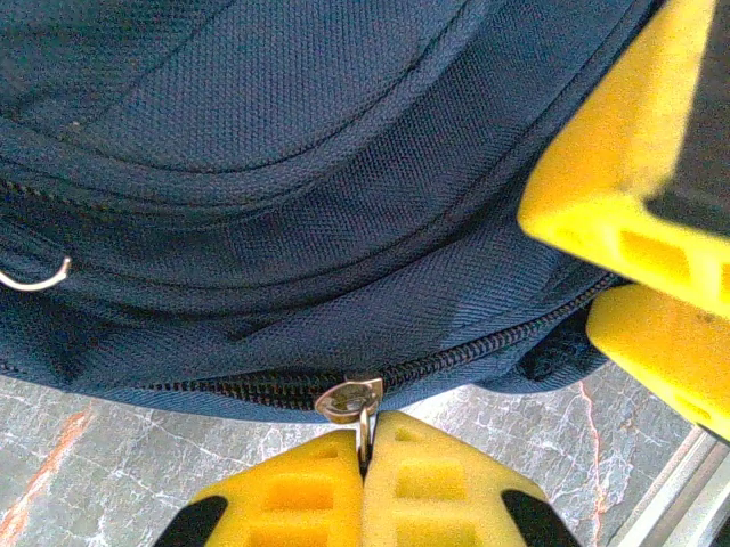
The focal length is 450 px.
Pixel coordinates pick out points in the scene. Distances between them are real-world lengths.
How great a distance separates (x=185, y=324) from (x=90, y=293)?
0.71 inches

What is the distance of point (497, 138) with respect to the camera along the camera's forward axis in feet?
0.31

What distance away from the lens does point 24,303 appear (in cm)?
8.1

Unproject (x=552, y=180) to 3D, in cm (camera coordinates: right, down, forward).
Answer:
(3.0, -1.5, 7.0)

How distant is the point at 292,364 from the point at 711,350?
0.09 m

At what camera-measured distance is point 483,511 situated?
2.33 inches

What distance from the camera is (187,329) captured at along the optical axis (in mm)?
90

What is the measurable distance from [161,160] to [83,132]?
12 mm

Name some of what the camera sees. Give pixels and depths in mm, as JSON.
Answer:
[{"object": "closed zipper", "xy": [502, 342], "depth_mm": 100}]

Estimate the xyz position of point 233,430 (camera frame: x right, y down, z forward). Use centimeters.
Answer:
(-4.5, 5.5, 15.8)

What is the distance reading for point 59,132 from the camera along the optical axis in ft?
0.23

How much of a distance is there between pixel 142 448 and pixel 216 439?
0.079 feet

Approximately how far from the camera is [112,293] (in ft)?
0.28

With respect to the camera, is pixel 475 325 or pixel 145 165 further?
pixel 475 325

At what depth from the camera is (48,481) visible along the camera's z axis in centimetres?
14.2

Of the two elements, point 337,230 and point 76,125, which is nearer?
point 76,125

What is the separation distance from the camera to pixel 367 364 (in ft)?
0.31

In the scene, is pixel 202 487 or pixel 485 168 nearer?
pixel 485 168
